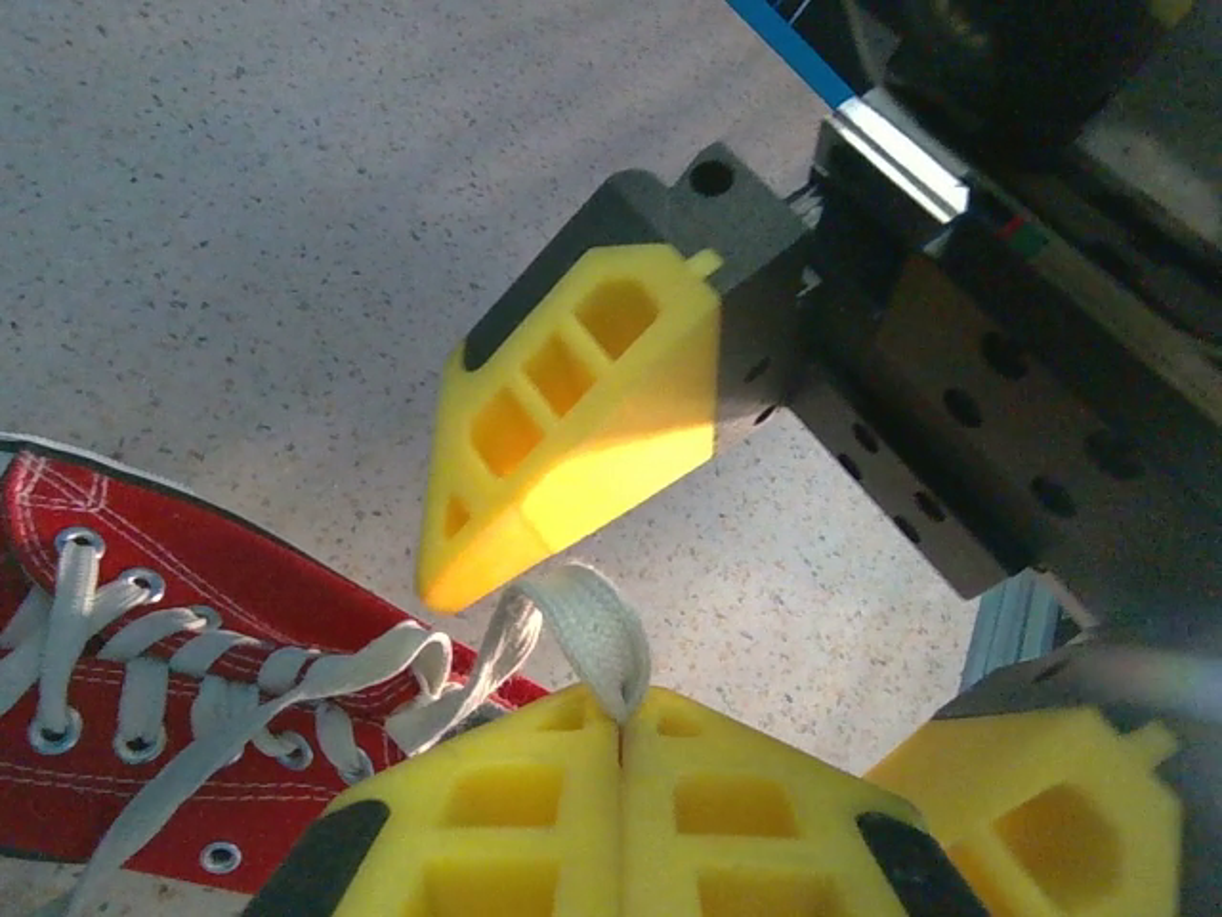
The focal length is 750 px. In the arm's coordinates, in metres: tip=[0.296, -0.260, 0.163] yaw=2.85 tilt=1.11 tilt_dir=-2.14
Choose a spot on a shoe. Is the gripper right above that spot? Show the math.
Shoe: at (134, 650)
Going straight down, the gripper lands at: (356, 831)
Offset right in the image ≈ -0.064 m
Offset up in the image ≈ 0.028 m
Image right, in the arm's axes = (cos(yaw), sin(yaw)) = (cos(2.85), sin(2.85)) = (-0.958, 0.287)
Image up, in the arm's axes = (-sin(yaw), cos(yaw)) = (-0.287, -0.958)
Move = offset right * image right + offset up * image up = -0.064 * (-0.958, 0.287) + 0.028 * (-0.287, -0.958) = (0.053, -0.045) m
Goal = tip + move = (0.296, -0.260) + (0.053, -0.045) = (0.349, -0.305) m
Length of the move = sqrt(0.053^2 + (-0.045)^2) = 0.070 m
Lined up (within 0.02 m)? 0.070 >= 0.02, so no
